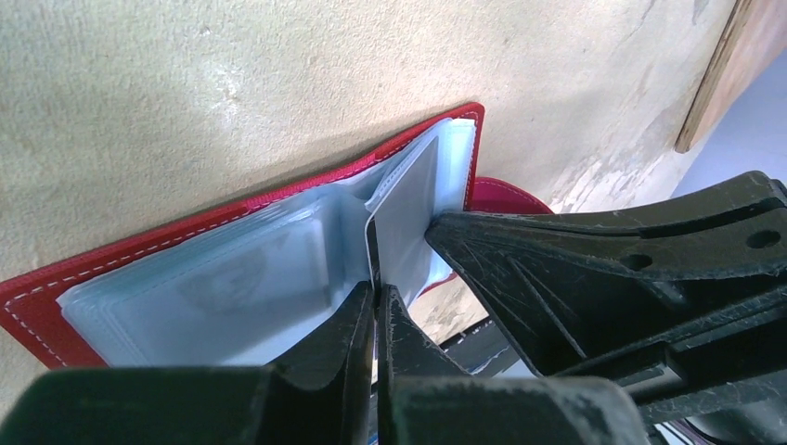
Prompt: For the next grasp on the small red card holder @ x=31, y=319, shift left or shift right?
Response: Left, as far as I can tell.

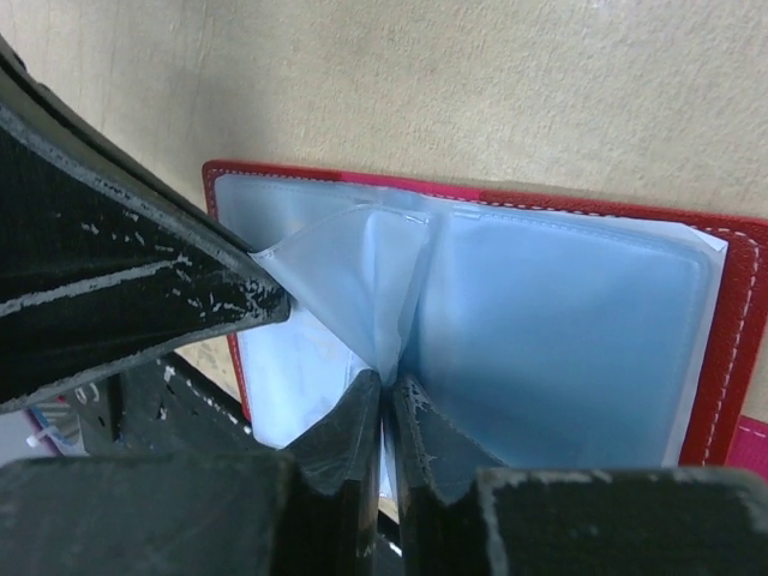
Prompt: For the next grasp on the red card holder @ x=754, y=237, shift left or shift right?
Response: Right, as far as I can tell.

